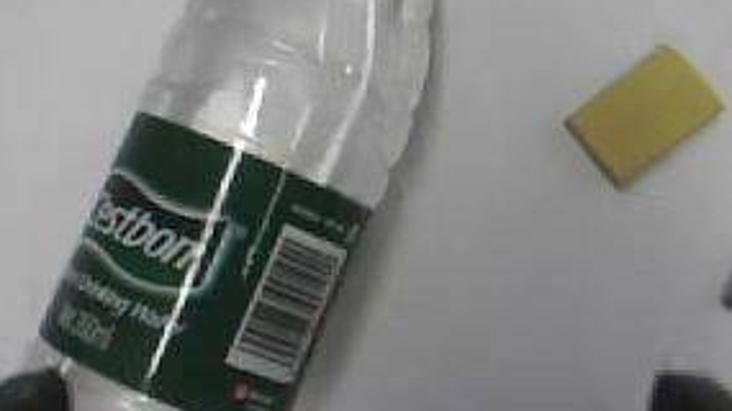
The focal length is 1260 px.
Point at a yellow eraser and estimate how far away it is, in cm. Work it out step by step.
Location: (661, 101)
Opposite edges: (592, 155), (698, 74)
Apparent size = √((698 − 592)² + (155 − 74)²) = 133 px
True size ≈ 3.2 cm
Distance from the camera = focal length × true size ÷ apparent size = 1260 × 3.2 ÷ 133 = 30.3 cm
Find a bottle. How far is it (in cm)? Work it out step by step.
Location: (270, 127)
Opposite edges: (141, 98), (381, 197)
Apparent size = √((381 − 141)² + (197 − 98)²) = 260 px
True size ≈ 5.7 cm
Distance from the camera = focal length × true size ÷ apparent size = 1260 × 5.7 ÷ 260 = 27.6 cm
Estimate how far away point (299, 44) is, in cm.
27.1
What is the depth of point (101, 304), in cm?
26.1
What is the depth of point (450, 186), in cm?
31.5
